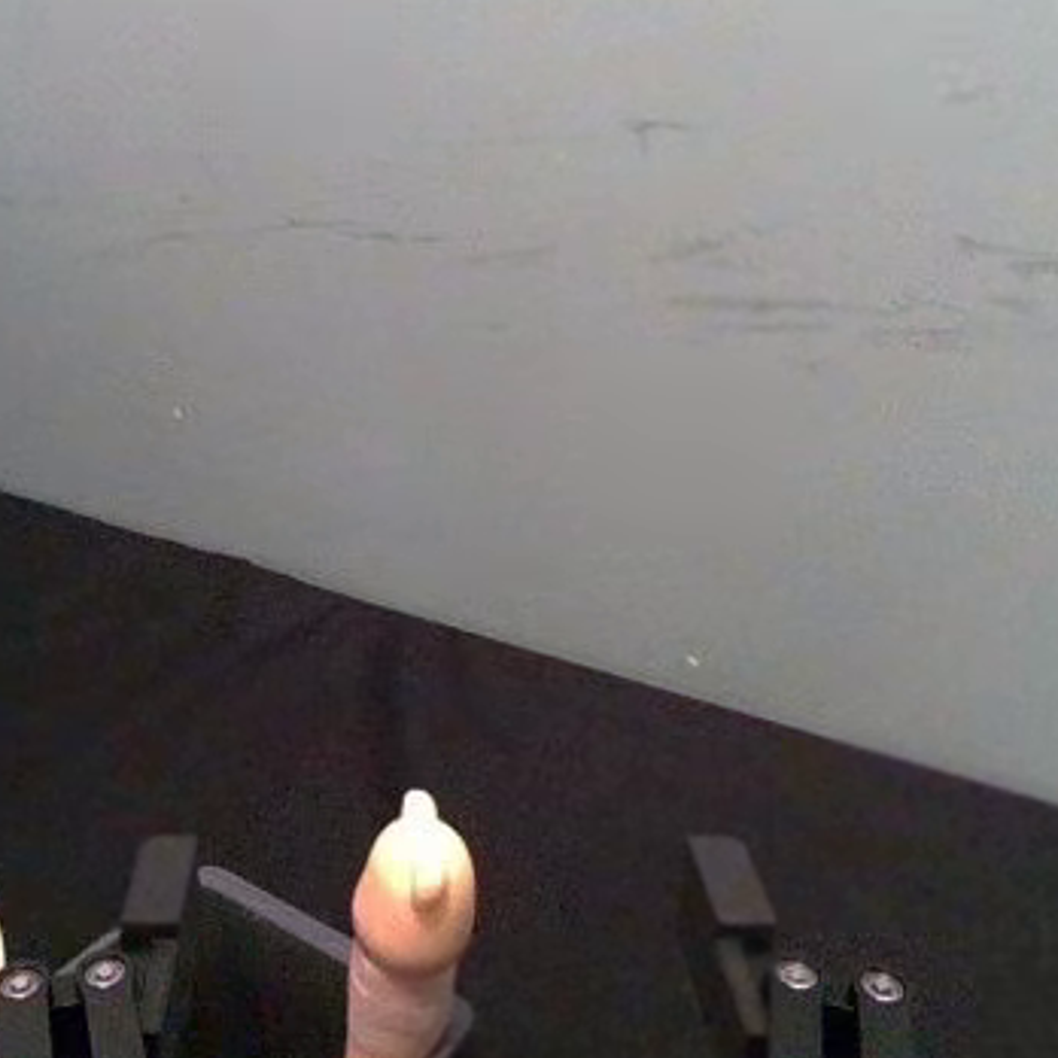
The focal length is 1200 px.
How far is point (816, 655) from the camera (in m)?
0.44
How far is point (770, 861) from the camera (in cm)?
38.1
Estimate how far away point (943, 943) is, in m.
0.34
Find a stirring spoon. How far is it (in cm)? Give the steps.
Location: (411, 959)
Edge pixels: (352, 953), (458, 962)
Apparent size = √((458 - 352)² + (962 - 953)²) = 106 px
Real size ≈ 1.5 cm
Depth = focal length · real size / apparent size = 1200 · 1.5 / 106 = 17.0 cm
